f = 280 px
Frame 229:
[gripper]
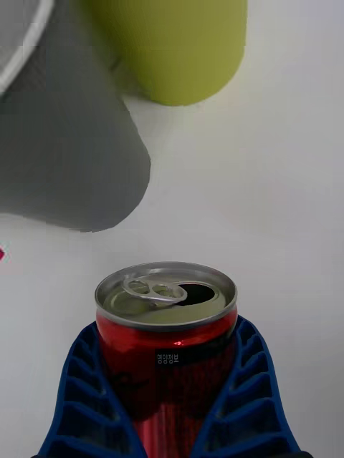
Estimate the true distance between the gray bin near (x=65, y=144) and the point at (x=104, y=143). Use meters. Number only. 0.047
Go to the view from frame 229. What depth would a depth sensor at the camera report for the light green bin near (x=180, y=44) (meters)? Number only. 0.274
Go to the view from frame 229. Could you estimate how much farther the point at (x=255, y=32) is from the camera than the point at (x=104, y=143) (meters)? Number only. 0.139
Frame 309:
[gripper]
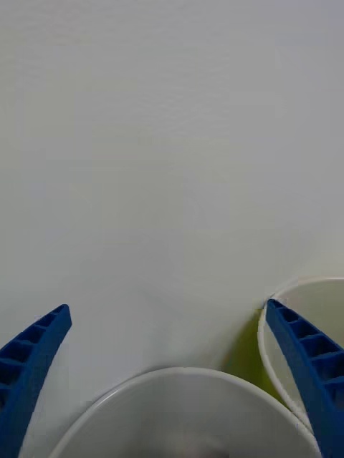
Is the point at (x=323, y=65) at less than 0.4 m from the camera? Yes.
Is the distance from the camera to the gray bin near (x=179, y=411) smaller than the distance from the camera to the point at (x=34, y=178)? No.
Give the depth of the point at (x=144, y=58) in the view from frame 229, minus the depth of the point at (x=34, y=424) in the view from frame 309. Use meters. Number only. 0.083
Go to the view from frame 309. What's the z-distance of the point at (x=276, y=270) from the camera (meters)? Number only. 0.311
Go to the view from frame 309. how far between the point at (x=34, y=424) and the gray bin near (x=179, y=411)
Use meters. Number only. 0.128
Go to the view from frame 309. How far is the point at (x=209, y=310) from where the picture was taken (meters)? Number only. 0.276
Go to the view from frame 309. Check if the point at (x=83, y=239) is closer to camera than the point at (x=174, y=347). Yes.
